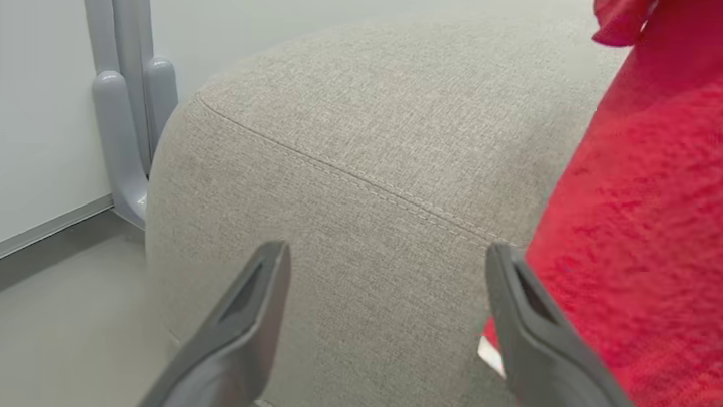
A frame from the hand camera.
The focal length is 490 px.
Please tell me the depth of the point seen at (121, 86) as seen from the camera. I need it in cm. 56.7 cm.
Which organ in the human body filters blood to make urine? The kidneys
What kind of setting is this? It looks like an indoor space with a smooth grey floor and a pale wall or partition.
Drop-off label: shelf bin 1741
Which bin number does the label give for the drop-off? Bin 1741
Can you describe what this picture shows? Two dark grey gripper fingers point toward a rounded piece of upholstery in grey-beige fabric, with a fuzzy red item on the right and a pale wall with grey uprights behind.
